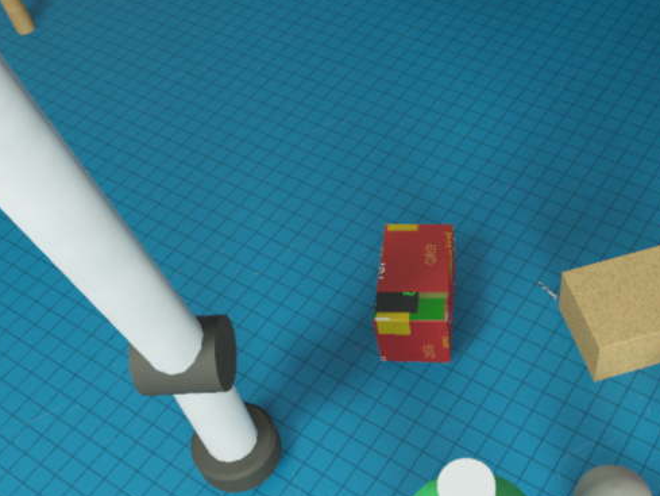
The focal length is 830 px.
estimated depth of the box at (639, 310) - 0.765 m
the spot at pixel (377, 316)–the box at (639, 310) distance - 0.248 m
the spot at pixel (442, 343) z-depth - 0.807 m
the spot at pixel (29, 220)–the spot at pixel (433, 285) distance - 0.440 m
nearer to lens (the spot at pixel (377, 316) / the spot at pixel (60, 156)) - The spot at pixel (60, 156)
the spot at pixel (29, 220) z distance from camera - 0.452 m
